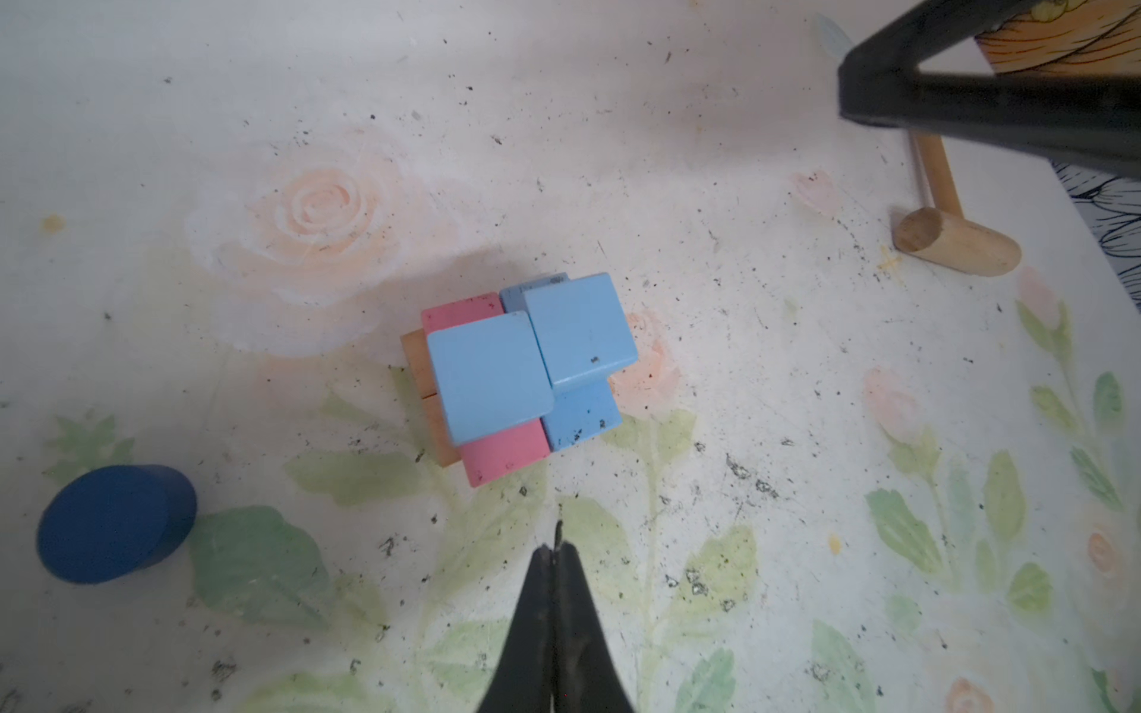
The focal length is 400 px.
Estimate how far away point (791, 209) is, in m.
0.247
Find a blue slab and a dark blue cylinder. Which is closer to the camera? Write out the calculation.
Blue slab: at (583, 417), depth ≈ 14.6 cm
Dark blue cylinder: at (114, 524), depth ≈ 11.6 cm
Compare the depths: 11.6 < 14.6
Answer: dark blue cylinder
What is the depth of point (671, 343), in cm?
20.0
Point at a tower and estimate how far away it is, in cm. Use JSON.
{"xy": [525, 371], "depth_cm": 11.4}
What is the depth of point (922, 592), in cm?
20.2
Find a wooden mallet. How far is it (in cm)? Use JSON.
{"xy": [955, 246], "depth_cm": 24.6}
